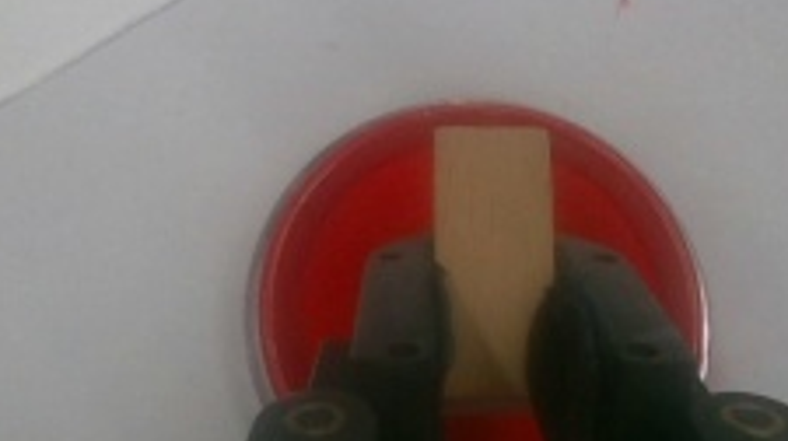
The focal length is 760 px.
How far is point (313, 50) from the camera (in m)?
0.157
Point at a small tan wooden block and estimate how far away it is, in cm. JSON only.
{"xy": [495, 232], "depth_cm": 9.6}
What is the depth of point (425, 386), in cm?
7.6
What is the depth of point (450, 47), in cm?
16.0
